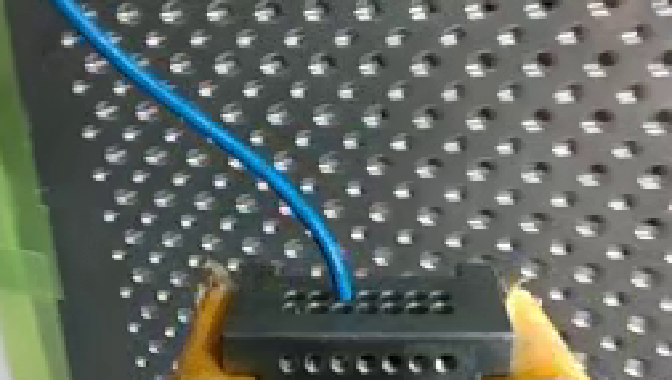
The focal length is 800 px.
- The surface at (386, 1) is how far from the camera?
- Around 0.284 metres.
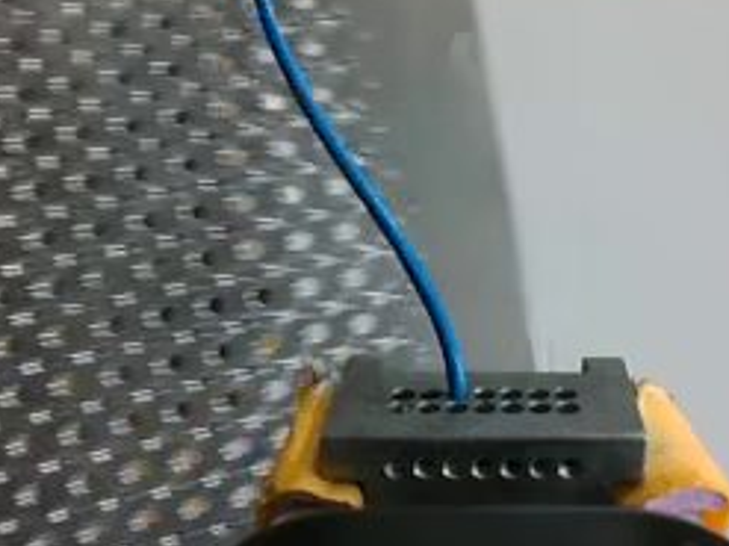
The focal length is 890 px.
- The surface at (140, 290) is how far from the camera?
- Around 0.376 metres.
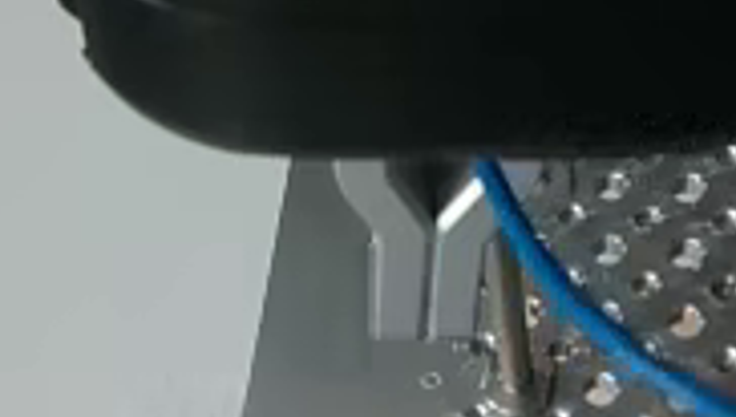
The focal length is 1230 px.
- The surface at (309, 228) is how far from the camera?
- Around 0.347 metres.
